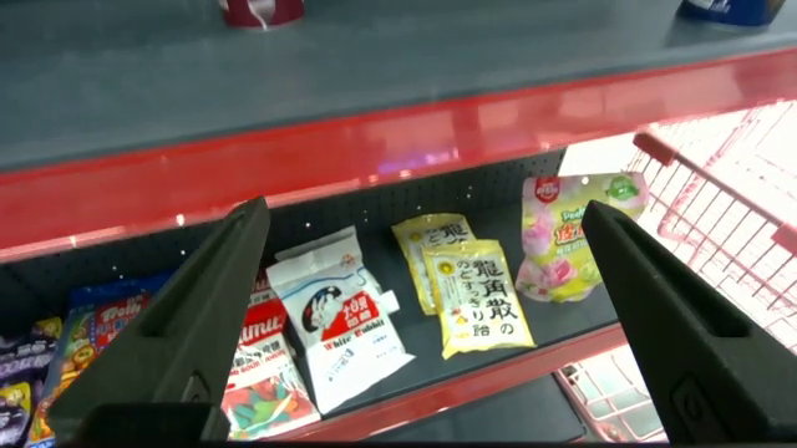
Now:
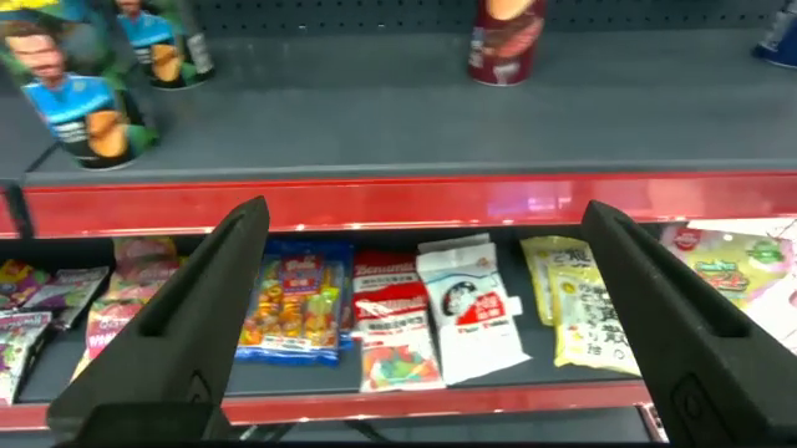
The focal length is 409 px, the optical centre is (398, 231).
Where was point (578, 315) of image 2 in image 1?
[459, 296]
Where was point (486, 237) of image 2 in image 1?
[352, 230]
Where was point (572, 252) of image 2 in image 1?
[447, 228]
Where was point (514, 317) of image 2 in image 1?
[391, 315]
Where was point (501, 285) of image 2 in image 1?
[371, 282]
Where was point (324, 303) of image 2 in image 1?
hidden
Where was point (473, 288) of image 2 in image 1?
[338, 292]
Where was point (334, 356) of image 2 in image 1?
hidden
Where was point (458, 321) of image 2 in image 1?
[324, 335]
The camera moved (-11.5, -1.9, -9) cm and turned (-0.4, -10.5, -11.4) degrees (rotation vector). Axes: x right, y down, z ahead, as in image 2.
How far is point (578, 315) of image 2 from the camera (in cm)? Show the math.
Match in image 1: (459, 296)
Lens distortion: small
Without the rotation = (459, 296) rotated by (0.4, 10.5, 11.4) degrees = (523, 315)
Parallax in x = 523 - 578 = -55 px
Pixels from centre = 523 - 398 = 125 px
Depth = (focal length * move right - pixels from centre * move ahead) / parallax = (409 * (-11.5) - 125 * (-9)) / (-55) = (-4703.5 - (-1125)) / (-55) = -3578.5 / (-55) = 65.1 cm
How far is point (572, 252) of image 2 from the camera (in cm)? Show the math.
Match in image 1: (447, 228)
Lens distortion: small
Without the rotation = (447, 228) rotated by (0.4, 10.5, 11.4) degrees = (525, 243)
Parallax in x = 525 - 572 = -47 px
Pixels from centre = 525 - 398 = 127 px
Depth = (focal length * move right - pixels from centre * move ahead) / parallax = (409 * (-11.5) - 127 * (-9)) / (-47) = (-4703.5 - (-1143)) / (-47) = -3560.5 / (-47) = 75.8 cm
